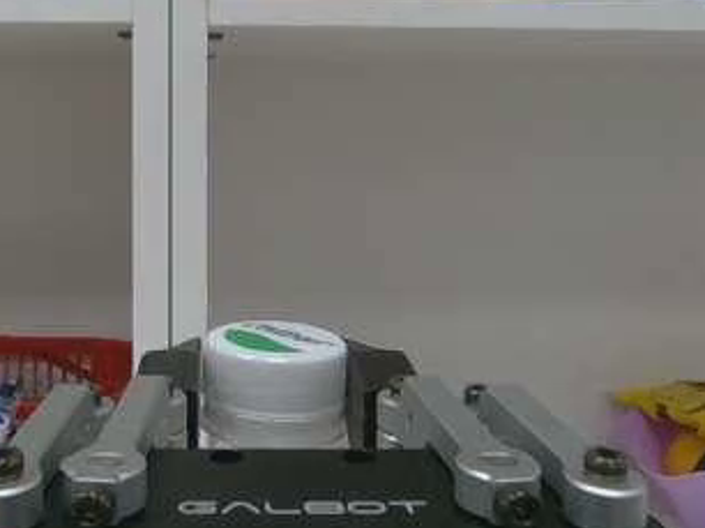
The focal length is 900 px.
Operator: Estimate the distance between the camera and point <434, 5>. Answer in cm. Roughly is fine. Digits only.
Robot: 46
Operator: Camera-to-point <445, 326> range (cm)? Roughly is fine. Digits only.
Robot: 74
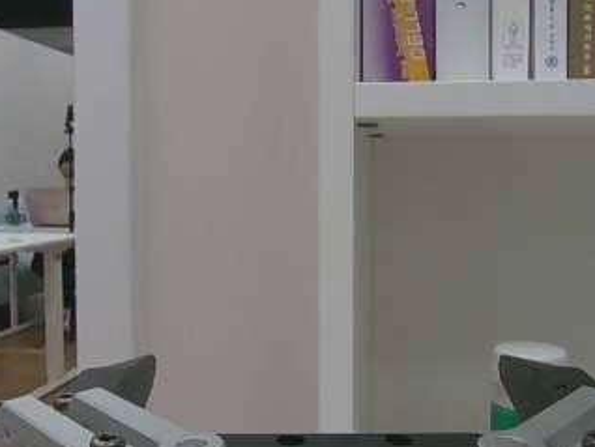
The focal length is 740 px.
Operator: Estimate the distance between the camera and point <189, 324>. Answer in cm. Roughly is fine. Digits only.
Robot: 65
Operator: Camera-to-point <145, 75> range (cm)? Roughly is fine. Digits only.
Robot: 64
